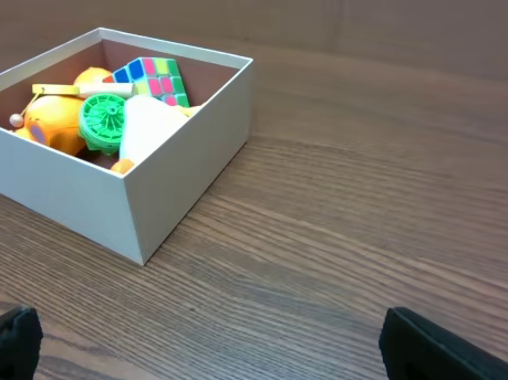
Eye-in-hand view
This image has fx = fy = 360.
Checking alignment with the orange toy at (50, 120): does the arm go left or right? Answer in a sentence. The orange toy at (50, 120) is positioned to the gripper's left.
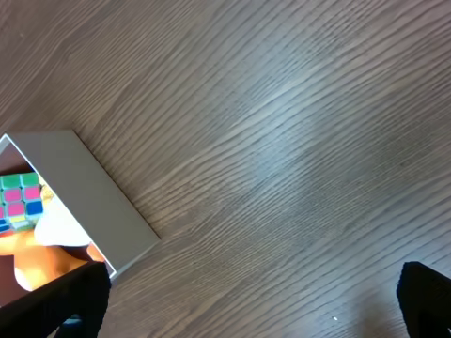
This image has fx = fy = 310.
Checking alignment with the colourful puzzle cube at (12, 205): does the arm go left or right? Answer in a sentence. The colourful puzzle cube at (12, 205) is positioned to the gripper's left.
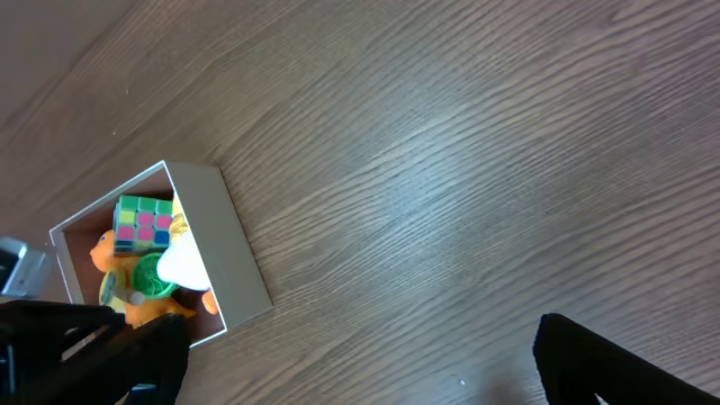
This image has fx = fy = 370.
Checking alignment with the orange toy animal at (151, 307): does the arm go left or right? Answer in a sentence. The orange toy animal at (151, 307) is positioned to the gripper's left.
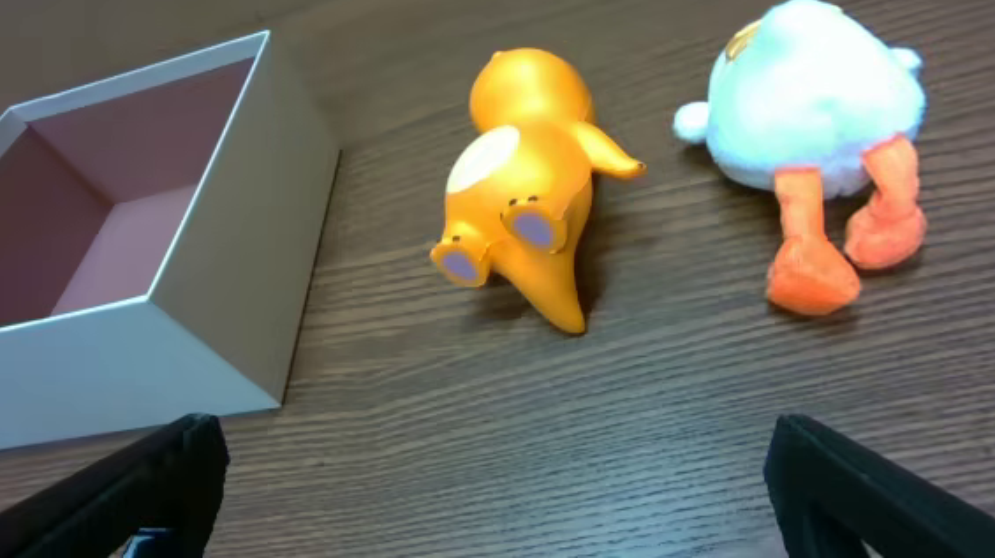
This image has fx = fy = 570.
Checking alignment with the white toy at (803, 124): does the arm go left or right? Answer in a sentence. The white toy at (803, 124) is positioned to the gripper's right.
